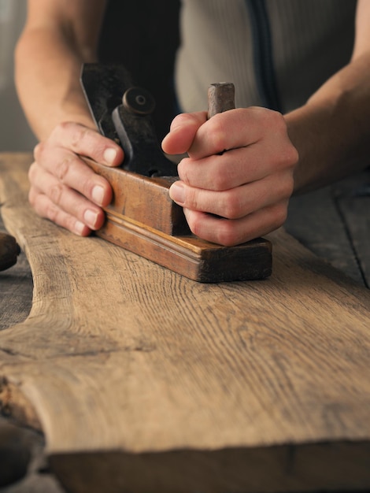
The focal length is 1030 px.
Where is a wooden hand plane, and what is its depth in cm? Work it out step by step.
Location: (152, 185)
Opposite edges: (83, 67), (213, 281)
Apparent span = sqrt((213 - 83)^2 + (281 - 67)^2) = 250 px
Actual span ≈ 17.5 cm
Distance = focal length * actual span / apparent span = 1030 * 17.5 / 250 = 72.1 cm
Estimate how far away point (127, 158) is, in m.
0.73
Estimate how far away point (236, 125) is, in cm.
64.4
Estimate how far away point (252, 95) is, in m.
1.03
